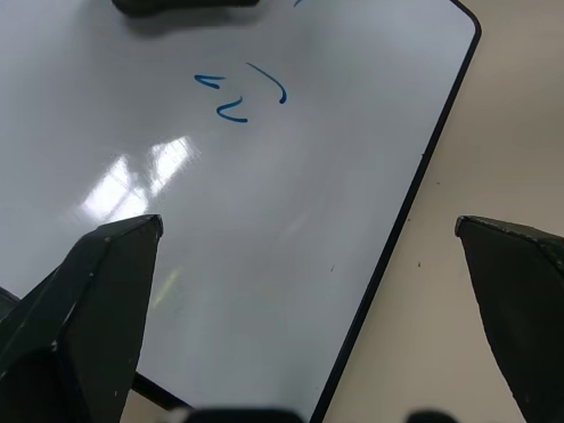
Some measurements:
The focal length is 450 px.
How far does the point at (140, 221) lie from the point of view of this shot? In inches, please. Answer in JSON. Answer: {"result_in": 3.7}
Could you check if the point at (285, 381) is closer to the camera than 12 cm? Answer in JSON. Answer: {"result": false}
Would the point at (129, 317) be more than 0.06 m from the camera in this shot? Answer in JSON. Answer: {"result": true}
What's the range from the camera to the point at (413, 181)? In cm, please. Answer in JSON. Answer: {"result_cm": 24.0}
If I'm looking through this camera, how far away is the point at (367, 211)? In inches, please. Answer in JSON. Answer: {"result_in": 8.8}
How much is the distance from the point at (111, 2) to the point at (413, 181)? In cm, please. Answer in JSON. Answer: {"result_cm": 17.2}
